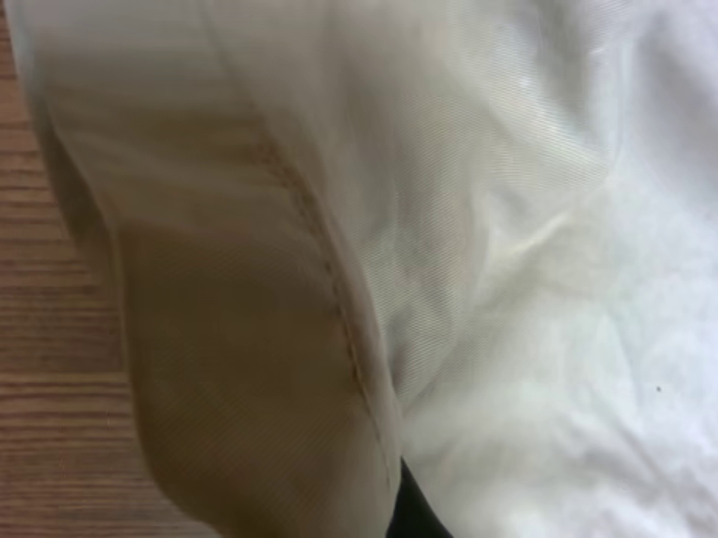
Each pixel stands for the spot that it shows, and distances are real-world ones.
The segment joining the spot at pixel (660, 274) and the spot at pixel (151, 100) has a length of 0.220 m.
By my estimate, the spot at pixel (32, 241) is 0.198 m from the camera.
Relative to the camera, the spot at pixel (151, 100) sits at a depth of 0.187 m.
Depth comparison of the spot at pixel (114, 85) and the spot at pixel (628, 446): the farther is the spot at pixel (628, 446).
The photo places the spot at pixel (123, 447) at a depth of 0.221 m.
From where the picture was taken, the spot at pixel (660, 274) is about 0.208 m away.
